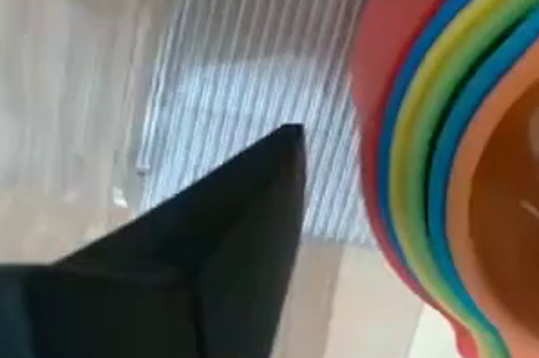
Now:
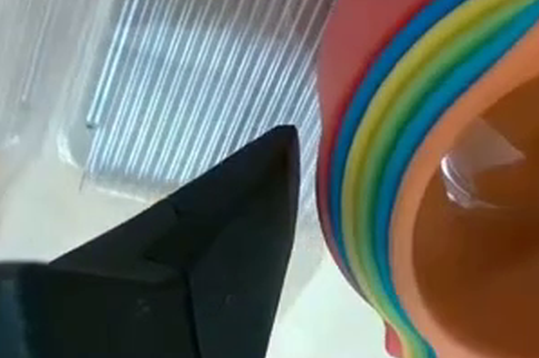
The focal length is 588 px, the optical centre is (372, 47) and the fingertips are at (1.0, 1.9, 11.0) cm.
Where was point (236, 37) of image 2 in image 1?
[269, 74]
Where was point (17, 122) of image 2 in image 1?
[73, 175]
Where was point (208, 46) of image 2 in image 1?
[244, 86]
